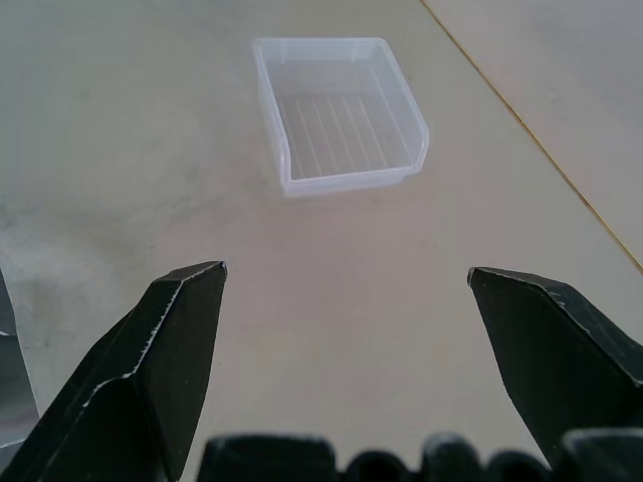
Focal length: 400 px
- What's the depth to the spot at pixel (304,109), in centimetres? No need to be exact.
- 30 centimetres
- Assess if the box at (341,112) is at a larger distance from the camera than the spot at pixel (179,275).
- yes
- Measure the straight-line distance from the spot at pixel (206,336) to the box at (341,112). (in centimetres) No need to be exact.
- 26 centimetres
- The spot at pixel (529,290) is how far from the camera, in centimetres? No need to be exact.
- 8 centimetres
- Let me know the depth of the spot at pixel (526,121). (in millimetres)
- 354 millimetres
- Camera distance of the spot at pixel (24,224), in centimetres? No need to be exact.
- 22 centimetres
